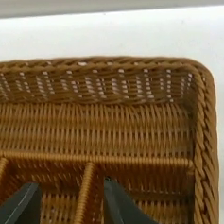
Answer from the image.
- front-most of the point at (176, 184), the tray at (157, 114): The point at (176, 184).
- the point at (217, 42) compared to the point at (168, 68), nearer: The point at (168, 68).
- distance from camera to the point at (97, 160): 32 cm.
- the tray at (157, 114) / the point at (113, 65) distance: 7 cm.
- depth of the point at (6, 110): 44 cm.
